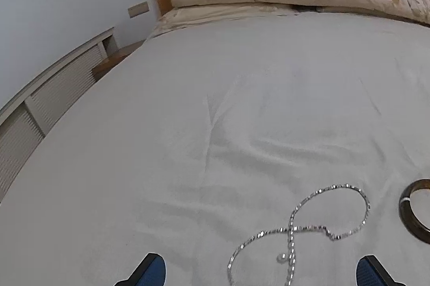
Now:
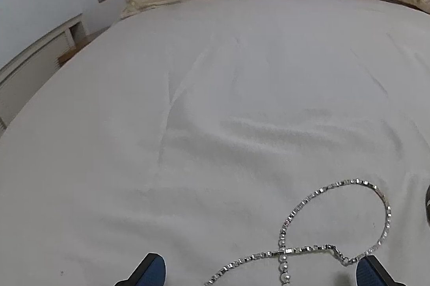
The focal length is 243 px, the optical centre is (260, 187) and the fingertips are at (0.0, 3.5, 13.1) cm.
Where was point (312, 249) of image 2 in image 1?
[310, 229]
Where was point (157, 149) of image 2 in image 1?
[203, 159]
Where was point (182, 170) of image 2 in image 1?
[223, 174]
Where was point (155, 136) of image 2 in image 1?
[201, 149]
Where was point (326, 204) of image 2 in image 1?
[323, 200]
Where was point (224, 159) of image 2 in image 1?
[253, 167]
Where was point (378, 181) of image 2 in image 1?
[362, 186]
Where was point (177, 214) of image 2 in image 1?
[220, 203]
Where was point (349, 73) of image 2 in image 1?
[354, 99]
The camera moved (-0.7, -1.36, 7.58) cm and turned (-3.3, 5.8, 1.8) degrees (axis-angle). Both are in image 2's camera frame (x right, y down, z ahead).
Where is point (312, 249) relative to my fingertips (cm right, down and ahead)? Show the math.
Match in image 1: (310, 229)
Lens distortion: small
Corrected for the turn = (310, 229) rotated by (3.3, -5.8, -1.8) degrees = (286, 213)
Parallax in y = 213 - 249 = -36 px
Pixels from centre = 213 - 187 = 26 px
Depth = (focal length * move down - pixels from centre * move ahead) / parallax = (243 * (-1.36) - 26 * 7.58) / (-36) = (-330.48 - 197.08) / (-36) = -527.56 / (-36) = 14.7 cm
Right of the camera: about 3.3 cm
Down from the camera: about 3.9 cm
From the fingertips = (right, down, depth) - fingertips = (3.3, 3.9, 14.7) - (0.0, 3.5, 13.1) = (3.3, 0.4, 1.6) cm
Between the fingers? maybe
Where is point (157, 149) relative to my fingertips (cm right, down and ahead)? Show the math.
Match in image 1: (203, 159)
Lens distortion: too large to triangulate
Depth: about 19.9 cm
Right of the camera: about -9.2 cm
Down from the camera: about -3.3 cm
From the fingertips = (right, down, depth) - fingertips = (-9.2, -3.3, 19.9) - (0.0, 3.5, 13.1) = (-9.2, -6.8, 6.8) cm
Between the fingers? no
